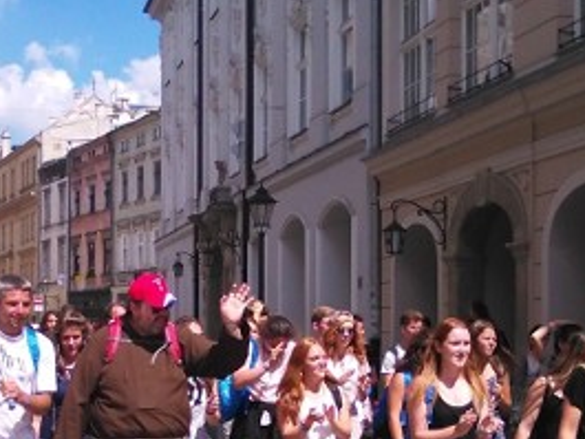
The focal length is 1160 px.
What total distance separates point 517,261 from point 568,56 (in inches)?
112

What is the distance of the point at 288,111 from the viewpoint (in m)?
27.5

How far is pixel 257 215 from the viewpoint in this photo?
2416 cm

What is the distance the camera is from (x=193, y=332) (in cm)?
625

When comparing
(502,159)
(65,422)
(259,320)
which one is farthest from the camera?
(502,159)

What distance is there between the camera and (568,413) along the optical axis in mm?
5421

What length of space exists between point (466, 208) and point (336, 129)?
23.8 feet

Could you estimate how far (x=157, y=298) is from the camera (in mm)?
5764

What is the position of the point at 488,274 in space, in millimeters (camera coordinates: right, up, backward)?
(3012, -862, -18122)

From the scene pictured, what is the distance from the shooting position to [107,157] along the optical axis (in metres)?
60.6

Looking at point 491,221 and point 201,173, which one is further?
point 201,173

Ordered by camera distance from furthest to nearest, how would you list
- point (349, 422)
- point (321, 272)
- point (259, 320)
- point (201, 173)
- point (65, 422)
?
1. point (201, 173)
2. point (321, 272)
3. point (259, 320)
4. point (349, 422)
5. point (65, 422)

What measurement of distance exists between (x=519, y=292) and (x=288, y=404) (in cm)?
932

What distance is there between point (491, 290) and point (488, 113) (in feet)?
11.0

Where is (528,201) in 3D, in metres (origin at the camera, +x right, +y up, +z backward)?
(3.05, 0.21, -15.38)

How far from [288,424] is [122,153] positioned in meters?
52.7

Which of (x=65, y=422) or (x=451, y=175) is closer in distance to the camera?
(x=65, y=422)

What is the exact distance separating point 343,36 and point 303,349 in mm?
17688

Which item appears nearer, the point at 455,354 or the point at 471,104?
the point at 455,354

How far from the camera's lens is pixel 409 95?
20.4 meters

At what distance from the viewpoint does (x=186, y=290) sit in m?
38.6

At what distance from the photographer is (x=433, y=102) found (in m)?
19.0

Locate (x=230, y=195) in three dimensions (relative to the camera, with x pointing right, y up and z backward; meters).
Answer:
(-1.67, 0.64, -31.44)
